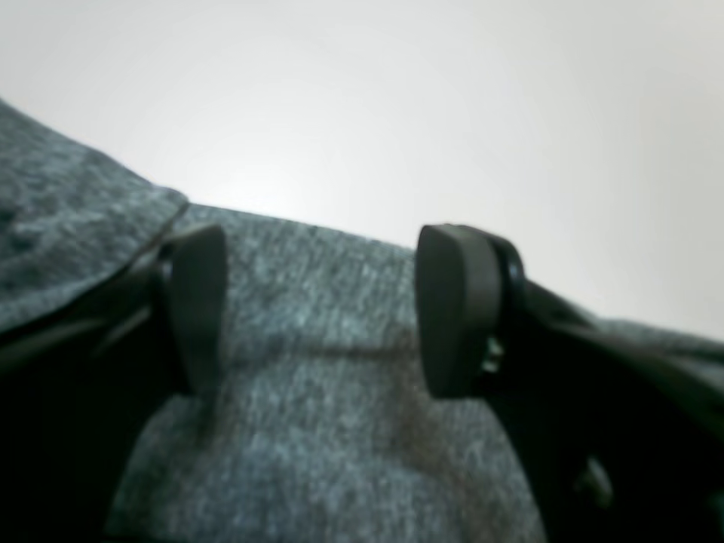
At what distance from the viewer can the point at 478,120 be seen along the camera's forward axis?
0.19 meters

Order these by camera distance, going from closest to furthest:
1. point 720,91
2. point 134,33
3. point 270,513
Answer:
point 270,513
point 134,33
point 720,91

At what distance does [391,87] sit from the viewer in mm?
187

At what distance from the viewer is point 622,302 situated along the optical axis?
17.3 cm

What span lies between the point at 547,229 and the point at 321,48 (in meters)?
0.13

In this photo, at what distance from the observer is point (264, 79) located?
173 mm

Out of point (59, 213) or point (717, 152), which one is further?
point (717, 152)

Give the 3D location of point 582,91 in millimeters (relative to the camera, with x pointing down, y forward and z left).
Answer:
(-87, 209, -106)

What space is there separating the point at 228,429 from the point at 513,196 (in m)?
0.14

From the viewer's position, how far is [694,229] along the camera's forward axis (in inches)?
7.63

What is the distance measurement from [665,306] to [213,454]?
182mm

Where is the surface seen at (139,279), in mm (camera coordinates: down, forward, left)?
(2, 76, 43)

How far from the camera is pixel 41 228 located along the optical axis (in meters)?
0.12

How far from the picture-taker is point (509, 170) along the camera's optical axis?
0.602ft

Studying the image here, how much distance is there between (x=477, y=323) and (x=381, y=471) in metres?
0.07

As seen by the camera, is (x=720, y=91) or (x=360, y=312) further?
(x=720, y=91)

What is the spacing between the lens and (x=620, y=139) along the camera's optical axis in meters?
0.20

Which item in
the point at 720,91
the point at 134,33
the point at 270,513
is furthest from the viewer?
the point at 720,91

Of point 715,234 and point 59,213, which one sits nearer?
point 59,213

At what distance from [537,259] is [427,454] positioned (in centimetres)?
9.0

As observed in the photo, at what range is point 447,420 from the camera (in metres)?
0.13

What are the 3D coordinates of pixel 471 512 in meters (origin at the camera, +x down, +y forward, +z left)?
(0.075, 0.130, -0.034)

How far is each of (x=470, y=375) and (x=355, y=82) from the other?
14.6 centimetres
